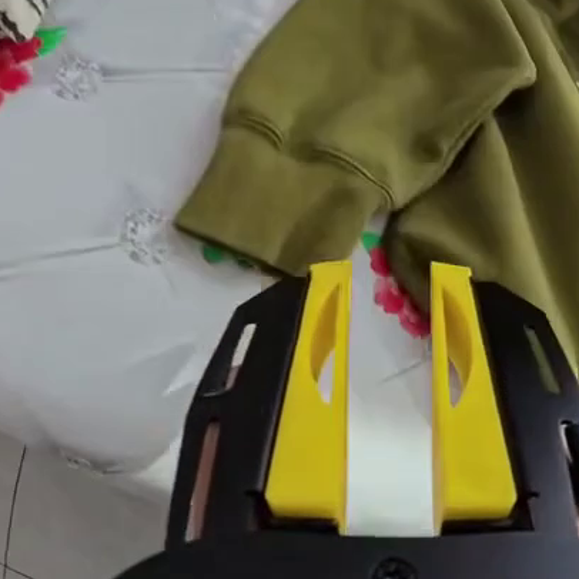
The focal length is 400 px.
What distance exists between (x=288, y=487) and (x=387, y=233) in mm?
195

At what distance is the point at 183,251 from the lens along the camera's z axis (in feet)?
0.658

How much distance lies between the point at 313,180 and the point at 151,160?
87 mm

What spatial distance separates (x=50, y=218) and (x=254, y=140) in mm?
111

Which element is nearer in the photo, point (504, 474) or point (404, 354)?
point (504, 474)

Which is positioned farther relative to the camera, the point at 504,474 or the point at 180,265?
the point at 180,265

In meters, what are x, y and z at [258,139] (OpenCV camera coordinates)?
(-0.018, -0.078, 0.203)

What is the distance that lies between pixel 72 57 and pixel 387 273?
9.13 inches

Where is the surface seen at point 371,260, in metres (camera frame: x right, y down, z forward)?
(0.048, -0.017, 0.231)

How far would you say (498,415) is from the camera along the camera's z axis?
0.069m

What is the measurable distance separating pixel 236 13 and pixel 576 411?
29.3 cm

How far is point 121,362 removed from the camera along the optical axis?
18.2 centimetres

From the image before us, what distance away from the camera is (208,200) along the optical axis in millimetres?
196

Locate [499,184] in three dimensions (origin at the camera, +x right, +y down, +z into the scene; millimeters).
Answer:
(130, -67, 221)

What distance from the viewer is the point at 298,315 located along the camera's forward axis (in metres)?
0.100

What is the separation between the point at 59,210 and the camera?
186 millimetres

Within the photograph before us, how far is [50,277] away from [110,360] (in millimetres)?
48

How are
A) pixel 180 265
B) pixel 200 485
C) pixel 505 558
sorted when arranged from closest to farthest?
pixel 505 558 → pixel 200 485 → pixel 180 265

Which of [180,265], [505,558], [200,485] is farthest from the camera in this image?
[180,265]

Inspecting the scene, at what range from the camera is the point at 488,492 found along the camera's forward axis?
0.058 meters

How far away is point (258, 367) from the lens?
89 mm

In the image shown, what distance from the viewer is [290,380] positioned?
86mm
